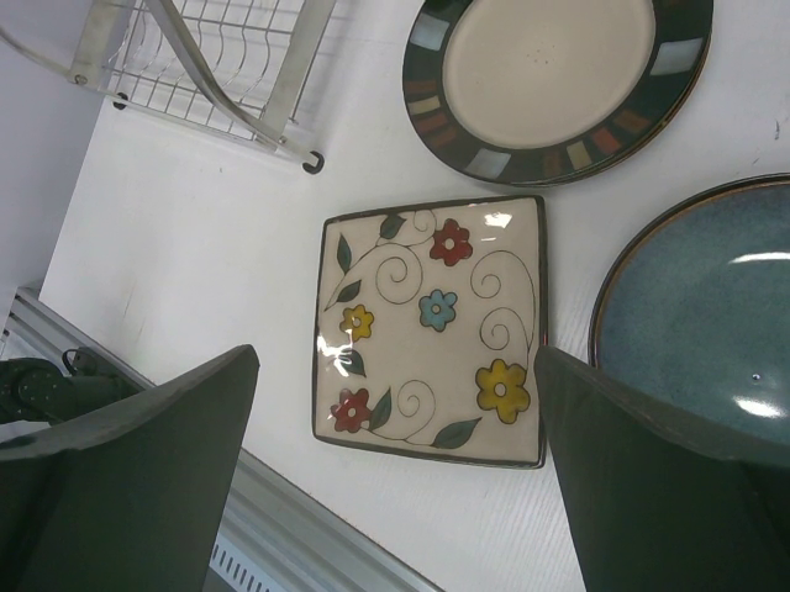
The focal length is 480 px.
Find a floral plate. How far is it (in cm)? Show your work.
Pixel: (433, 327)
Opposite edges: (427, 457), (432, 204)
Span in the image = √((432 - 427)² + (457 - 204)²) = 253 px
True span ≈ 21.4 cm
Distance from the camera = focal length · true span / span in the image = 480 · 21.4 / 253 = 40.6 cm
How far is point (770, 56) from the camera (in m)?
0.331
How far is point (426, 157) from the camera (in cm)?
44.6
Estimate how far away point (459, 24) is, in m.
0.404
